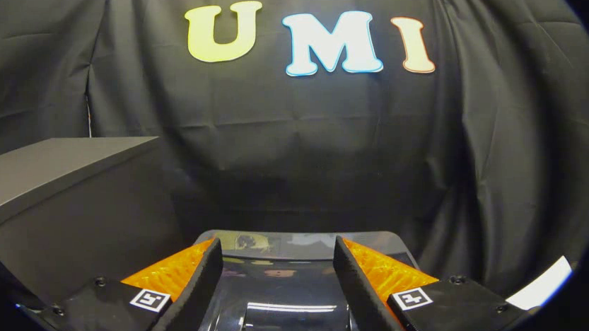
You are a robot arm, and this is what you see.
Prompt: Quick one: depth of the spot at pixel [365, 194]?
A. 234.3 cm B. 144.6 cm C. 89.3 cm
Response: C. 89.3 cm

Prompt: whats closer to the camera the spot at pixel [248, 77] or the spot at pixel [260, 214]
A. the spot at pixel [260, 214] B. the spot at pixel [248, 77]
Response: B. the spot at pixel [248, 77]

Prompt: Say the depth of the spot at pixel [387, 8].
A. 69.7 cm B. 178.2 cm C. 43.6 cm D. 111.4 cm
Response: A. 69.7 cm

Prompt: Find the depth of the spot at pixel [159, 111].
A. 131.2 cm B. 80.3 cm
Response: B. 80.3 cm

Prompt: How far is the spot at pixel [392, 81] from where the picture was taken?
A. 146.2 cm B. 275.9 cm C. 77.4 cm D. 520.7 cm
Response: C. 77.4 cm

Prompt: Depth reading at the spot at pixel [102, 49]?
A. 94.1 cm B. 63.2 cm
Response: B. 63.2 cm

